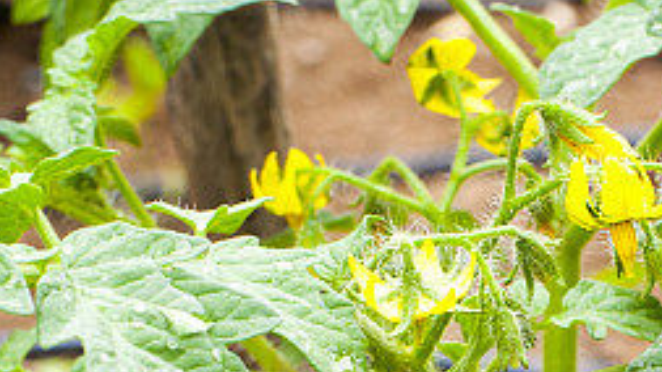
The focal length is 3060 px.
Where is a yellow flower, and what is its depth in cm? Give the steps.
Location: (616, 192)
Opposite edges: (579, 134), (634, 273)
Apparent size = √((634 - 579)² + (273 - 134)²) = 149 px
Actual size ≈ 2.5 cm
Depth = focal length × actual size / apparent size = 3060 × 2.5 / 149 = 51.3 cm
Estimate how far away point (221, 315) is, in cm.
47.8
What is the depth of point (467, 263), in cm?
51.4
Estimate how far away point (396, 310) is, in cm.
51.4
